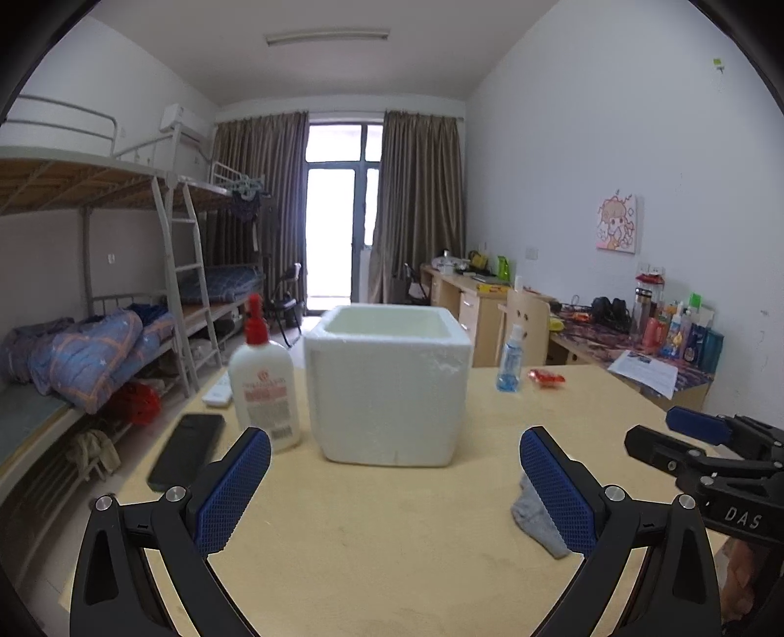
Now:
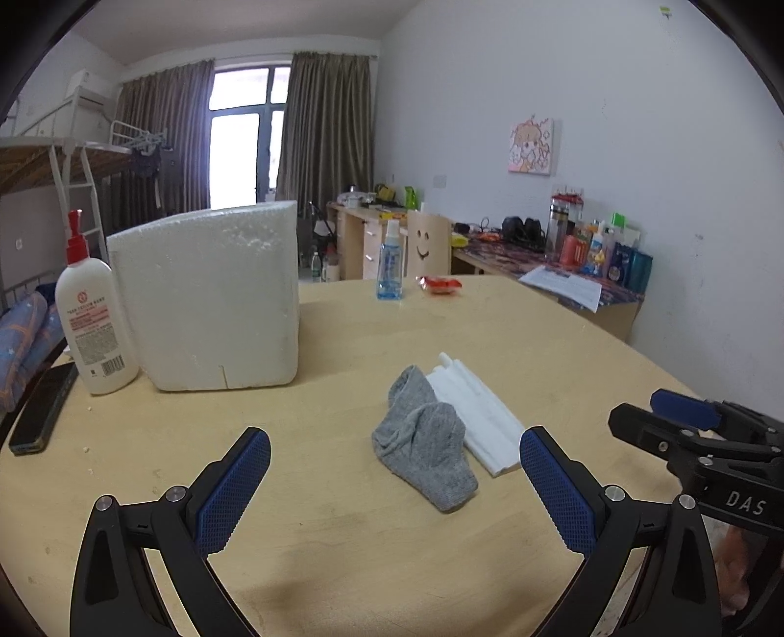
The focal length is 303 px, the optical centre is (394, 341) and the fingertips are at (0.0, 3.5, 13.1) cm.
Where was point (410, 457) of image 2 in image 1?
[539, 522]
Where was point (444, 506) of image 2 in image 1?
[558, 555]
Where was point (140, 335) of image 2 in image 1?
[324, 417]
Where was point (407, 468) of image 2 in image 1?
[537, 531]
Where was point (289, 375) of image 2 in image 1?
[448, 459]
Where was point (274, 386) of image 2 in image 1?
[435, 467]
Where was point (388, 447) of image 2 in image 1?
[526, 517]
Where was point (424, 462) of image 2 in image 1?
[547, 525]
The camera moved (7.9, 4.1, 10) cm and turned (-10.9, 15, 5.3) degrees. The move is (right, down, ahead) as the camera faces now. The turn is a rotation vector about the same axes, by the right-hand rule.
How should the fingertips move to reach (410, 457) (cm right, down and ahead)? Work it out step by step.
Same point in image 1: (539, 522)
Lens distortion: too large to triangulate
Estimated depth: about 19.8 cm
Right of the camera: about 1.1 cm
Down from the camera: about 8.0 cm
Offset = (right, down, depth) - fingertips = (1.1, 8.0, 19.8) - (0.0, 3.5, 13.1) = (1.1, 4.5, 6.7) cm
Would the fingertips close on that exact spot? no
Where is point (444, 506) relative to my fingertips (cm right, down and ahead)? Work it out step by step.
Same point in image 1: (558, 555)
Lens distortion: too large to triangulate
Estimated depth: about 16.7 cm
Right of the camera: about 3.1 cm
Down from the camera: about 10.3 cm
Offset = (right, down, depth) - fingertips = (3.1, 10.3, 16.7) - (0.0, 3.5, 13.1) = (3.1, 6.8, 3.6) cm
Would the fingertips close on that exact spot? no
